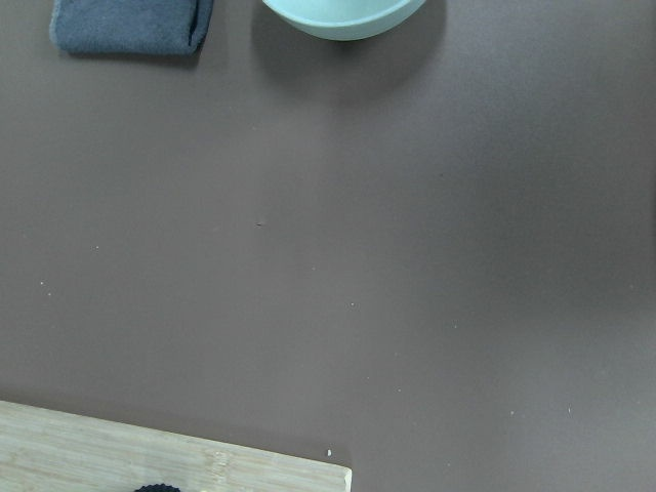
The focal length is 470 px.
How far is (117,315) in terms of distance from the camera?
35.3 cm

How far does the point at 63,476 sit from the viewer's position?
332 millimetres

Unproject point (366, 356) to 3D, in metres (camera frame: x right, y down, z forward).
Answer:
(0.024, 0.074, 0.312)

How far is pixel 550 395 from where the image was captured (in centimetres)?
28.8

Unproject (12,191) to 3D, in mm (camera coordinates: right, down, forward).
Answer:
(-254, -43, 380)

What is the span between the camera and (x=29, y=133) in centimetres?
38.0

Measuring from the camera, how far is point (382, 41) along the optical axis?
1.062 ft

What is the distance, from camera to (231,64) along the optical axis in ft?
1.14

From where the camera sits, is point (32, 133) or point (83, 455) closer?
point (83, 455)

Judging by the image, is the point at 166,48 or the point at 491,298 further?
the point at 166,48

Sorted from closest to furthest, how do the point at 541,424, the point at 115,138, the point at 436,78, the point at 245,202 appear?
the point at 541,424 < the point at 436,78 < the point at 245,202 < the point at 115,138

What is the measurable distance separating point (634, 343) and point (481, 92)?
180 mm

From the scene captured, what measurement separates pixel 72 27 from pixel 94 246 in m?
0.17

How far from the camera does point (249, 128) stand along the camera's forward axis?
1.116 ft

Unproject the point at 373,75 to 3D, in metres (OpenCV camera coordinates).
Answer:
(0.030, -0.116, 0.324)

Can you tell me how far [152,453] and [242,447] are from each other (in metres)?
0.06

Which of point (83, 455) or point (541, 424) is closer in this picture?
point (541, 424)

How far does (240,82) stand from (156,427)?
0.26 m

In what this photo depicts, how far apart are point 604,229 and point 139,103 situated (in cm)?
33.4

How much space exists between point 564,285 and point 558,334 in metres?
0.03

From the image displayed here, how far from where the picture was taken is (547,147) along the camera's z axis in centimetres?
29.7

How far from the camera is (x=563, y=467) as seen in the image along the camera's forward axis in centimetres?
28.3

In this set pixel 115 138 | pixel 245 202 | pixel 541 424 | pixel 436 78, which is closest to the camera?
pixel 541 424
